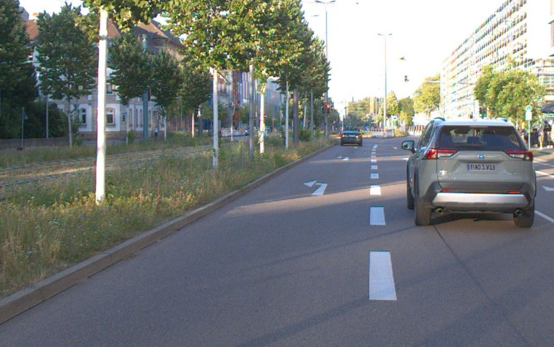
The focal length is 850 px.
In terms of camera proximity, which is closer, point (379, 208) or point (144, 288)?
point (144, 288)

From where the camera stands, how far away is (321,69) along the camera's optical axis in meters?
52.8

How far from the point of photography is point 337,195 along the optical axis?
18.8m

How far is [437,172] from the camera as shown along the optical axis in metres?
12.1

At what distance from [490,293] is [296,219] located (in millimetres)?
6233

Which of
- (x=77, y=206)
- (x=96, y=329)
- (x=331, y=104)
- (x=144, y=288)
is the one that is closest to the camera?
(x=96, y=329)

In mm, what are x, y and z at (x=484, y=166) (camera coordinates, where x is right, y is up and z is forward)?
(2918, 85, 11863)

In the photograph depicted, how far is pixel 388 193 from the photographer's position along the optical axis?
760 inches

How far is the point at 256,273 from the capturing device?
8882 mm

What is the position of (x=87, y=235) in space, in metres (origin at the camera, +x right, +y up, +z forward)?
(-2.11, -0.66, 9.71)

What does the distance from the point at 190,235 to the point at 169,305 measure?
4.70 meters

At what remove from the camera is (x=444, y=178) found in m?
12.0

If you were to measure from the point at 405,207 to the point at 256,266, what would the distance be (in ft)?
23.4

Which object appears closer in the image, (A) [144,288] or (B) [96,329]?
(B) [96,329]

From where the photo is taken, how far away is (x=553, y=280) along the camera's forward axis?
854 centimetres

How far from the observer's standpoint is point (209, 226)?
1299cm

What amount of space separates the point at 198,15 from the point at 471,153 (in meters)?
12.4

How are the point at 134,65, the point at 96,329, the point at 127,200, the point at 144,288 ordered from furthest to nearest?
the point at 134,65 → the point at 127,200 → the point at 144,288 → the point at 96,329

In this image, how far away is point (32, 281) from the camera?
7.80m

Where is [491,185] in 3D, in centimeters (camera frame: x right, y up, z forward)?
(304, -16, 1193)

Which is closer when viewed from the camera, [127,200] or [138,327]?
[138,327]

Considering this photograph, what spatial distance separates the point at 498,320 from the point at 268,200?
35.6 feet

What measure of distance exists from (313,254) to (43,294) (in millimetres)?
3598
